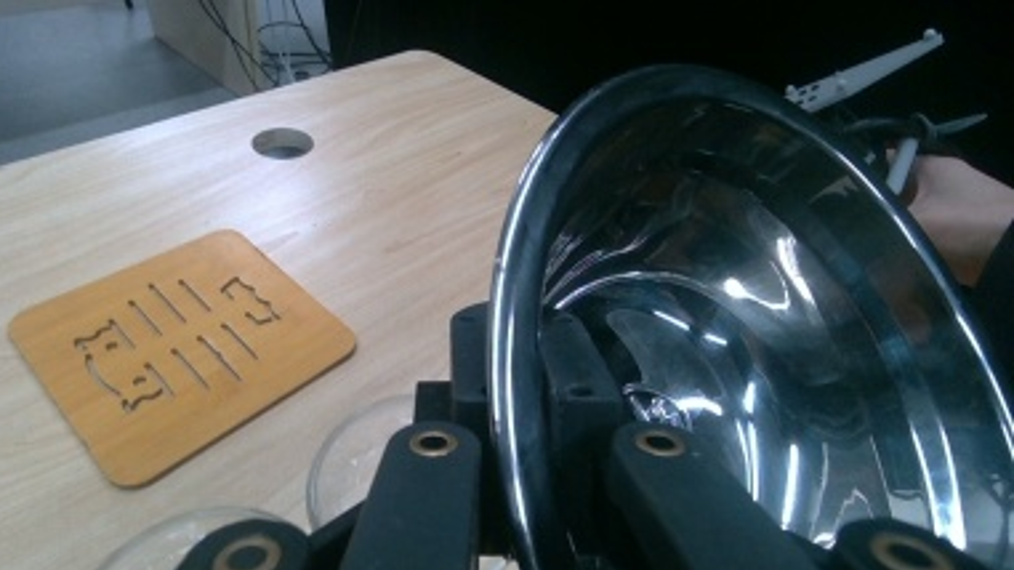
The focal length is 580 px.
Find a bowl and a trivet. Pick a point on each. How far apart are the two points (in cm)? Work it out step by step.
Bowl: at (751, 347), depth ≈ 17.6 cm
Trivet: at (182, 350), depth ≈ 31.5 cm
Difference across the image ≈ 23.9 cm
Depth difference = 31.5 − 17.6 = 13.9 cm
Total distance = √(difference across the image² + depth difference²) = √(23.9² + 13.9²) = 27.6 cm
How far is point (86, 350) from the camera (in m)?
0.307
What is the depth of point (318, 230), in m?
0.404
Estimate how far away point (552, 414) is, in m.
0.080
